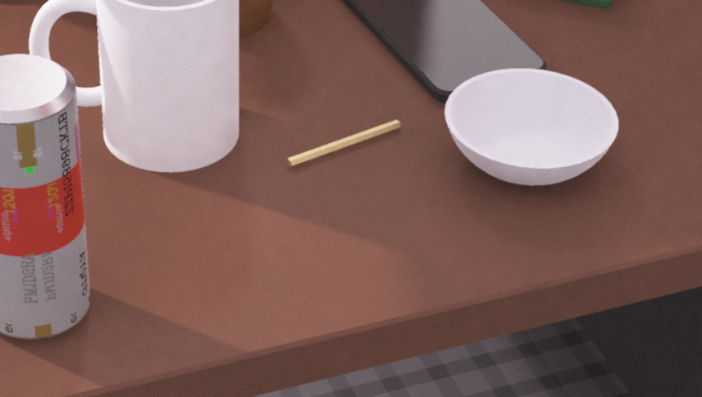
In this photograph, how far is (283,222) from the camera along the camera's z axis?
959mm

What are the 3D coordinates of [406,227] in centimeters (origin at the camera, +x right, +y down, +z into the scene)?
(2.9, 1.5, 95.9)

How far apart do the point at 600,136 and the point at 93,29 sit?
12.40 inches

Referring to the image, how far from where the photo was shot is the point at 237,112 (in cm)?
100.4

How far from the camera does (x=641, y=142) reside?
1.03 meters

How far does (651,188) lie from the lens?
0.99 meters

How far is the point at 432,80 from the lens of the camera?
105.5 cm

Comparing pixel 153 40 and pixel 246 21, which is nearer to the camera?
pixel 153 40

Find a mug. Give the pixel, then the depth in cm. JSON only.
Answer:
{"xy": [161, 78], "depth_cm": 95.3}

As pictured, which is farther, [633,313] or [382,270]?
[633,313]

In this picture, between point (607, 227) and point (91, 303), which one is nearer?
point (91, 303)

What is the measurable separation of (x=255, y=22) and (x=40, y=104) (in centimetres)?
31.1

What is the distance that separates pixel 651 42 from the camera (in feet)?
3.65

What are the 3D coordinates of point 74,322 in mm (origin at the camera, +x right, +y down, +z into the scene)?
(-133, 60, 882)

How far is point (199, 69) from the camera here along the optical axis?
95.6cm

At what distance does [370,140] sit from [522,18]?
16.3 centimetres

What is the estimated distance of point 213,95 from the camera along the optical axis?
97.1 centimetres

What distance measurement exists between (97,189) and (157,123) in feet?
0.16
